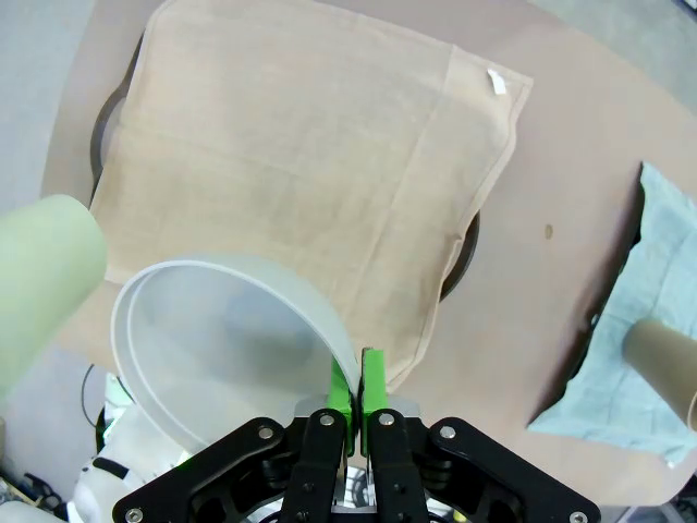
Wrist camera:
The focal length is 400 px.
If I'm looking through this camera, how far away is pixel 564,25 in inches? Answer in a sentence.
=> The distance from the camera to pixel 564,25 comes out to 13.4 inches.
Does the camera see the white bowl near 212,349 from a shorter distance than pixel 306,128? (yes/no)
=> Yes
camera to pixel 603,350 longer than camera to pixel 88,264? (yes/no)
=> Yes
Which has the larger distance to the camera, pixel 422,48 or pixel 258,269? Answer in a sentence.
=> Of the two, pixel 422,48 and pixel 258,269, the farther is pixel 422,48.
